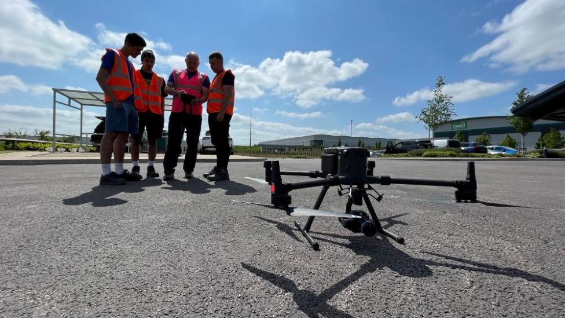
Input: What's the depth to the man in pink hi-vis vest located at (184, 114)? A rough figure will do. Write numbers in words.
Output: Four hundred seven centimetres.
Input: Is the separation between the teenager in orange hi-vis vest located at (119, 107) and the camera under 200 centimetres? Write 1 for yes and 0 for no.
Output: 0
Input: Camera distance of the black trousers located at (177, 138)? A rough figure will do. Write numbers in words.
Output: Four hundred ten centimetres.
Input: Camera-to-point (217, 118) range? A rough figure will do. Write numbers in words.
Output: Three hundred ninety-four centimetres.
Input: Tell me if point (183, 113) is beyond 600 centimetres from the camera. Write 1 for yes and 0 for no.
Output: 0
Input: need distance the man in pink hi-vis vest located at (184, 114) to the teenager in orange hi-vis vest located at (119, 107)
A rough figure will do. Write numbers in words.
Output: Eighty-three centimetres.
Input: How far away from the viewer does point (125, 87) sit? A rough figure will do. Write numbers in words.
Output: Three hundred fifty-four centimetres.
